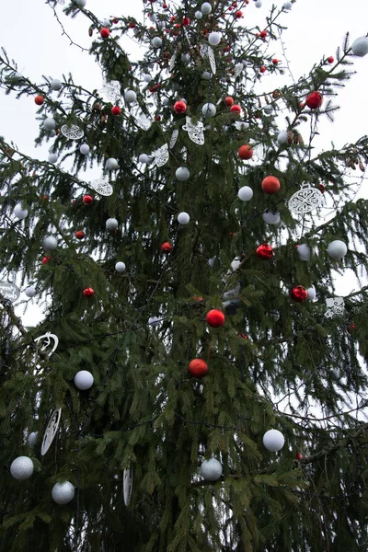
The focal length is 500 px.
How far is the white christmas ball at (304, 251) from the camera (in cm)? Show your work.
Edges: (304, 243), (304, 261)
Actual size: about 12.2 cm
Size in the image = 261 - 243 = 18 px
Depth = focal length * actual size / size in the image = 500 * 12.2 / 18 = 338.9 cm
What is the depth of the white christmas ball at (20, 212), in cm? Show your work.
Edges: (14, 207), (26, 217)
Actual size: about 10.8 cm
Size in the image = sqrt((26 - 14)^2 + (217 - 207)^2) = 16 px
Depth = focal length * actual size / size in the image = 500 * 10.8 / 16 = 337.5 cm
